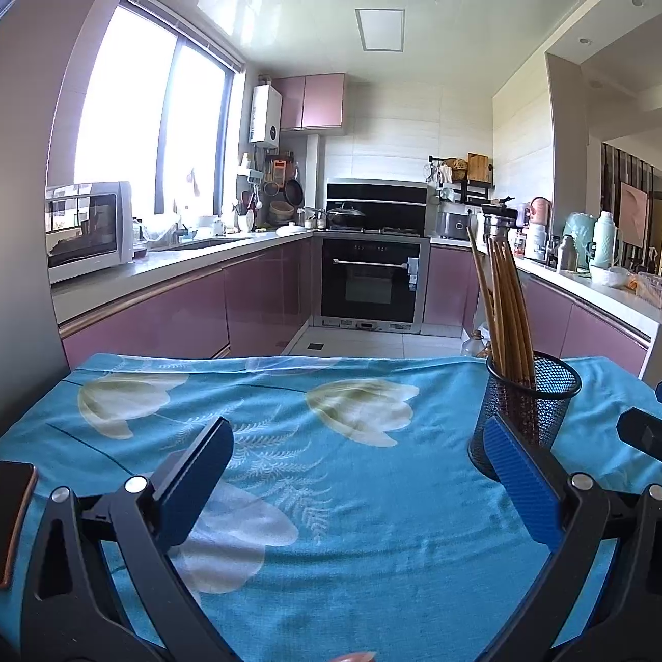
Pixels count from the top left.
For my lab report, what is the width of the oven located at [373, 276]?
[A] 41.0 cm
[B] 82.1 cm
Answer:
B
